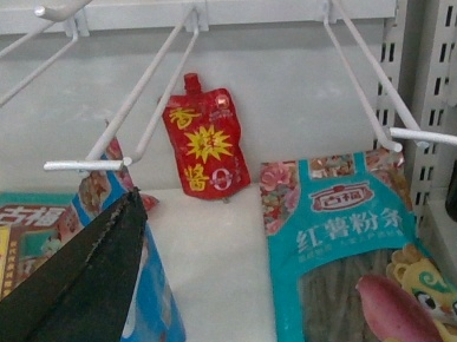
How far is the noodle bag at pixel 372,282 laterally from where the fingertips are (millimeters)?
It's 70 mm to the right.

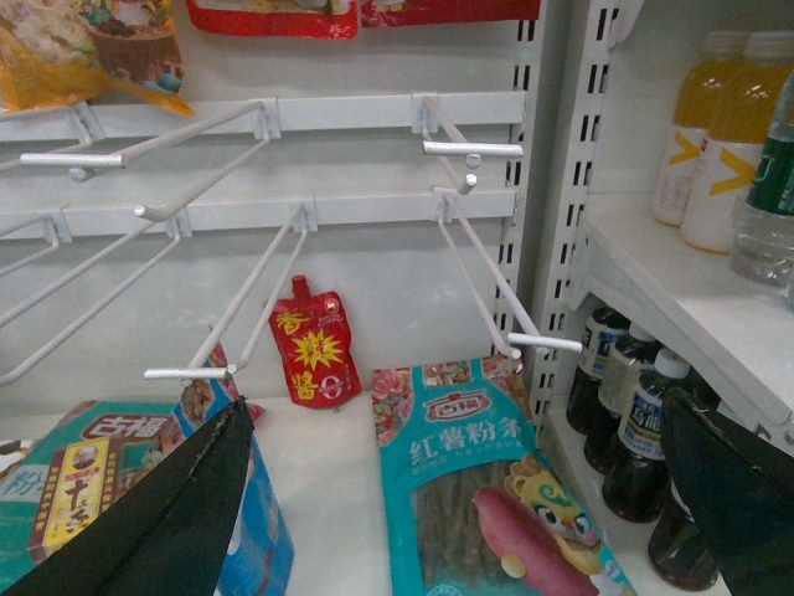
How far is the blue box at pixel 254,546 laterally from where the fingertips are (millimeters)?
It's 131 mm to the left.

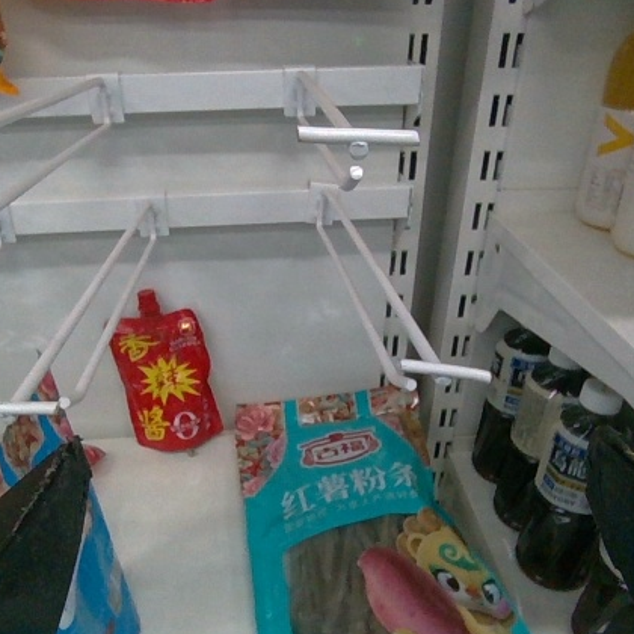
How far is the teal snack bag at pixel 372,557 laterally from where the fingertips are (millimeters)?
It's 64 mm to the right.

